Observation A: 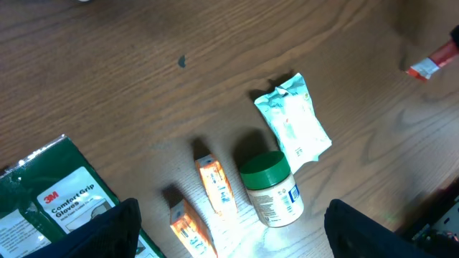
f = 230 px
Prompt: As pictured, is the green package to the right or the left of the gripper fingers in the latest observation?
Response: left

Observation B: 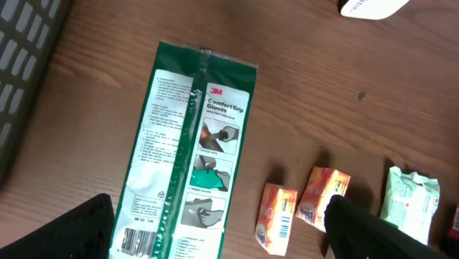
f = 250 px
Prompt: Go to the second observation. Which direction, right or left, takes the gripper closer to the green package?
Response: right

